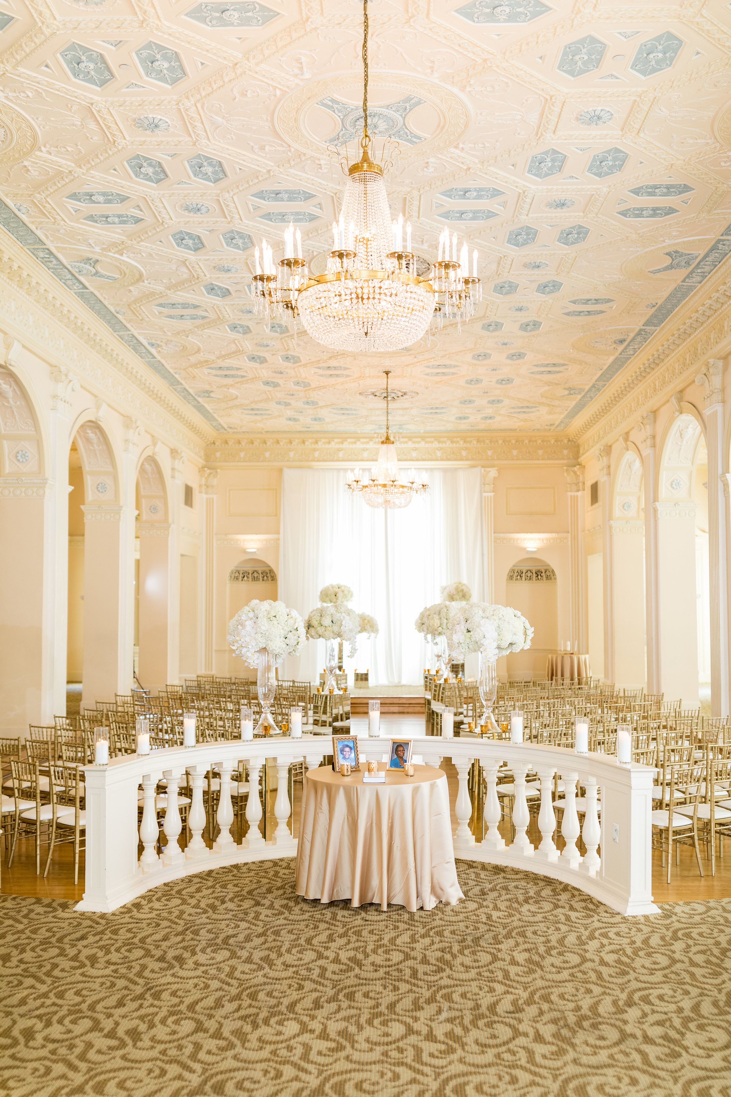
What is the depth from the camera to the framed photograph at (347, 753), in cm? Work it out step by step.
Edges: (338, 735), (338, 772)
Actual span across the view ≈ 24.4 cm
Apparent span = 772 - 735 = 37 px
Focal length ≈ 860 px
Distance = focal length * actual span / apparent span = 860 * 24.4 / 37 = 567.1 cm
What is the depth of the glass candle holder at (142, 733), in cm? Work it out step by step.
Edges: (142, 716), (144, 755)
Actual span across the view ≈ 25.6 cm
Apparent span = sqrt((144 - 142)^2 + (755 - 716)^2) = 39 px
Distance = focal length * actual span / apparent span = 860 * 25.6 / 39 = 564.5 cm
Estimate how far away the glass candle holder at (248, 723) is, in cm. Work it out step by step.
Edges: (247, 706), (247, 741)
Actual span across the view ≈ 26.4 cm
Apparent span = 741 - 706 = 35 px
Distance = focal length * actual span / apparent span = 860 * 26.4 / 35 = 648.7 cm
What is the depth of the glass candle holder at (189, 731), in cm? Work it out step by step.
Edges: (189, 712), (189, 746)
Actual span across the view ≈ 24.4 cm
Apparent span = 746 - 712 = 34 px
Distance = focal length * actual span / apparent span = 860 * 24.4 / 34 = 617.2 cm
